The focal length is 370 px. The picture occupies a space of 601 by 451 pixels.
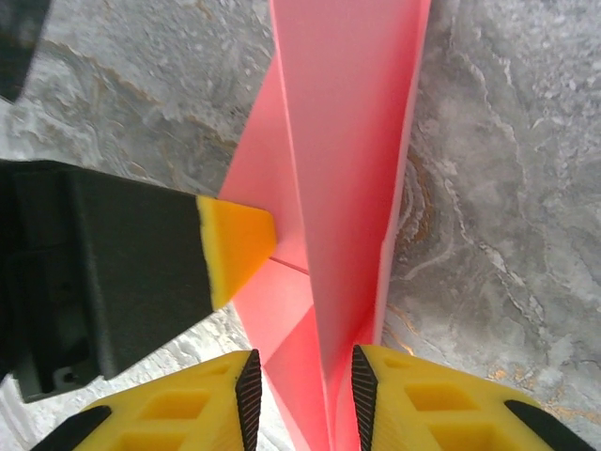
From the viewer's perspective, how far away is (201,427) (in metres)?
0.06

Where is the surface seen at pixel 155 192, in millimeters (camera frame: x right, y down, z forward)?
(-40, -9, 100)

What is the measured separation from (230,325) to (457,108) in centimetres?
12.7

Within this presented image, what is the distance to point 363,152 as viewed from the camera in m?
0.13

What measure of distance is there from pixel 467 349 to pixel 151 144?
167 millimetres

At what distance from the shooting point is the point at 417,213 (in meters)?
0.13

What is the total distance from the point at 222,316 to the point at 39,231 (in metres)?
0.09

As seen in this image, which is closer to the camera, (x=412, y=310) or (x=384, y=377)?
(x=384, y=377)

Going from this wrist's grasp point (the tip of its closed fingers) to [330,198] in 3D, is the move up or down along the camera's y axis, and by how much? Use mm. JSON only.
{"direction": "up", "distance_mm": 45}

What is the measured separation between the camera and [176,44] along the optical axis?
176 millimetres

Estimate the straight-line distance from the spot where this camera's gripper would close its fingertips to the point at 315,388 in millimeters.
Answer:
60

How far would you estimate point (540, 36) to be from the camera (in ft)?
0.36

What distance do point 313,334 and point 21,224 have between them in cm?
10.2

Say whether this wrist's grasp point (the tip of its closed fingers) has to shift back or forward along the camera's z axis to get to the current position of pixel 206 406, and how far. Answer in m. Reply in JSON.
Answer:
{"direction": "back", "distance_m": 0.029}

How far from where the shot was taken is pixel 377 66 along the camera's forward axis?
0.409 feet

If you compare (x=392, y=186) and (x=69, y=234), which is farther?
(x=392, y=186)

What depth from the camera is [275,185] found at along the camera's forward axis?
151mm

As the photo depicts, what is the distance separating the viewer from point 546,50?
0.360 feet

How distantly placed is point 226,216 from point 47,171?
0.05m

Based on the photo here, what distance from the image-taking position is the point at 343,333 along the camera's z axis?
0.13m

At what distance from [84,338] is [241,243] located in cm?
5.3

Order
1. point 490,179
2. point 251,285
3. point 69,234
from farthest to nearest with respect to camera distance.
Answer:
1. point 251,285
2. point 490,179
3. point 69,234

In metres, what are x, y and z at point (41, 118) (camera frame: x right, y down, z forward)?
(-0.162, -0.067, 0.227)

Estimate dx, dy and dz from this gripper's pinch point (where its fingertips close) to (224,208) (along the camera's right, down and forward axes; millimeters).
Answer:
(-25, -41, 20)

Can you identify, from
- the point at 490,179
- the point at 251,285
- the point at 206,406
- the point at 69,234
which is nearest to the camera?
the point at 206,406

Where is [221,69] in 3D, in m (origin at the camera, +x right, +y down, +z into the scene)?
(-0.036, -0.070, 0.164)
